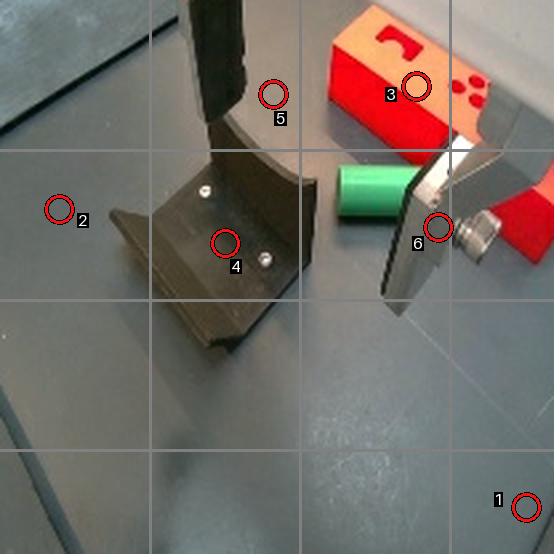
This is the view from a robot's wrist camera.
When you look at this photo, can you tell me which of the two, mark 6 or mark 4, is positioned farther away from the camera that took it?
It would be mark 4.
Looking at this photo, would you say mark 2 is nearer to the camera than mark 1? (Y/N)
N
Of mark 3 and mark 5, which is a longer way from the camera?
I think mark 5.
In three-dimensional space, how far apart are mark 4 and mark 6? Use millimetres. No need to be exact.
~250 millimetres
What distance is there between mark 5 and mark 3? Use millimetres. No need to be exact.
They're about 146 millimetres apart.
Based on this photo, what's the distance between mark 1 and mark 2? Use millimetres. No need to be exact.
About 398 millimetres, straight-line.
